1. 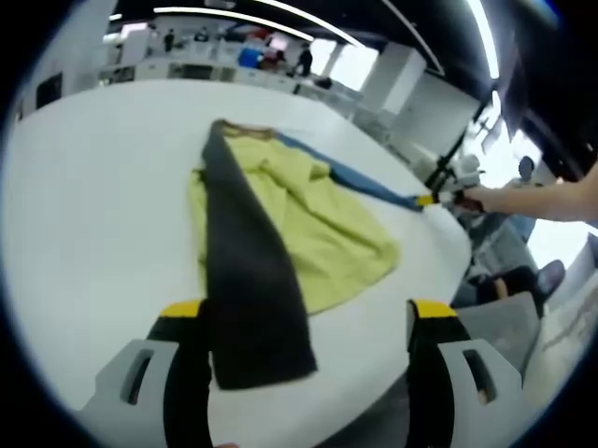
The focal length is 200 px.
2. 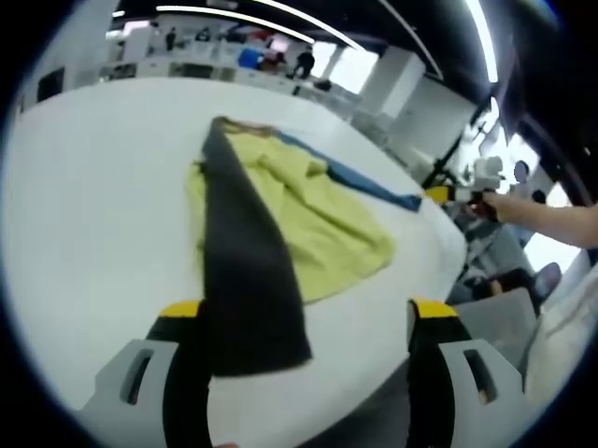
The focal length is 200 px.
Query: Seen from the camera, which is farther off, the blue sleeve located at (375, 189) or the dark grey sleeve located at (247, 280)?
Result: The blue sleeve
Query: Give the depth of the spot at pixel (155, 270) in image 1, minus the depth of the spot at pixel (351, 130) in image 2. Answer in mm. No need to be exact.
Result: -771 mm
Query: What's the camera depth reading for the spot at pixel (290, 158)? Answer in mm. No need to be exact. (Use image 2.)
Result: About 325 mm
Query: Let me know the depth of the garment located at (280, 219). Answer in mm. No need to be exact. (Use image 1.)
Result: About 230 mm
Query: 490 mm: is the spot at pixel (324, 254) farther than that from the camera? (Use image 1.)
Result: No
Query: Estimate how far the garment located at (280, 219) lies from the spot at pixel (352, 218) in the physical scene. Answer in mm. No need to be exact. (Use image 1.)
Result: About 130 mm
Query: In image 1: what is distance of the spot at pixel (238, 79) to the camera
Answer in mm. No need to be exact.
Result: About 1733 mm
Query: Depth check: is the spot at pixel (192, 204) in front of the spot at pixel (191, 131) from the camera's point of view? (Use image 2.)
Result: Yes
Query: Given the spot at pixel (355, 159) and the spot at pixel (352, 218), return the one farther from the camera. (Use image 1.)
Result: The spot at pixel (355, 159)
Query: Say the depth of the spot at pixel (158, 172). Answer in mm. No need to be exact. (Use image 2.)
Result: About 215 mm
